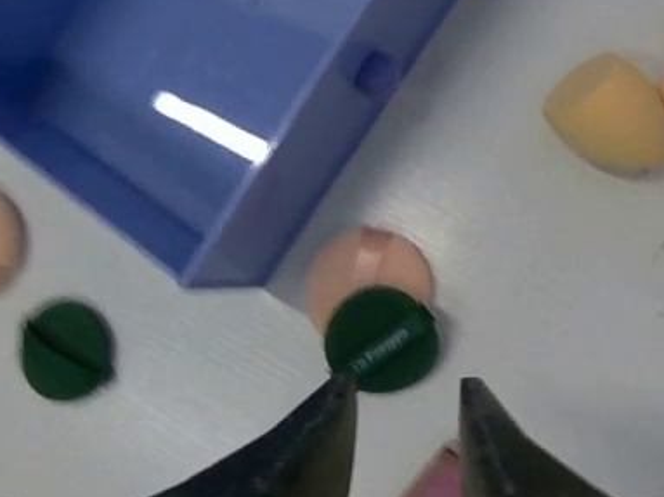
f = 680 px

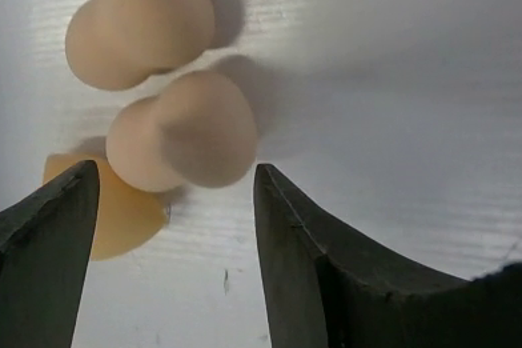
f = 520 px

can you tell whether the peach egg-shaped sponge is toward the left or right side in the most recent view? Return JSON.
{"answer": "left"}
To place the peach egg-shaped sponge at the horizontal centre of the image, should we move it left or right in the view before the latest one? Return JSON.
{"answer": "left"}
